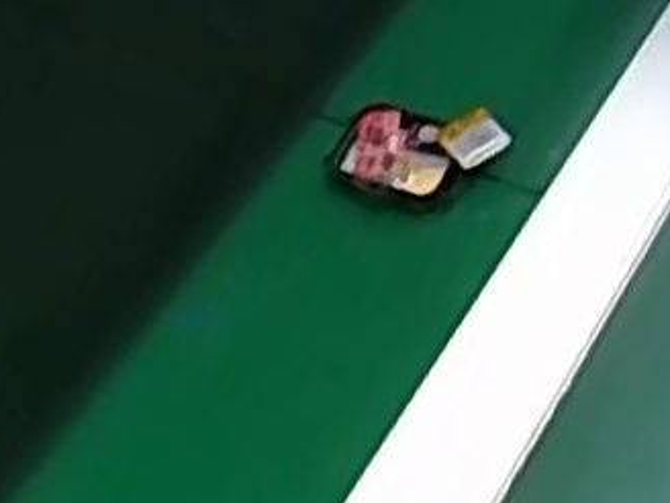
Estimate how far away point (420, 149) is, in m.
0.535
